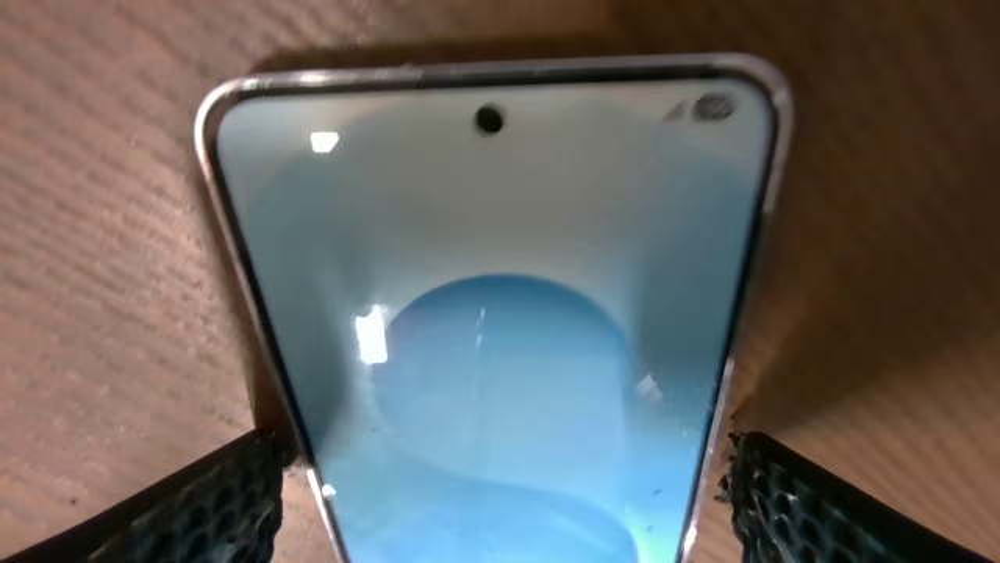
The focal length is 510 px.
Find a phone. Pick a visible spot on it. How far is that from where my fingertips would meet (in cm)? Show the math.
Where the fingertips would meet: pixel (499, 462), depth ≈ 9.5 cm
Phone: pixel (494, 218), depth ≈ 6.7 cm
Forward = object depth − fingertip depth = 6.7 − 9.5 = -2.8 cm
Right of the fingertips ≈ 0.0 cm
Down from the fingertips ≈ -4.2 cm
Straight-line distance = √(forward² + right² + down²) = √((-2.8)² + 0.0² + (-4.2)²) = 5.0 cm
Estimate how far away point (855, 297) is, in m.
0.082
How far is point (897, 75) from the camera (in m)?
0.065
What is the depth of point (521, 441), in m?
0.086
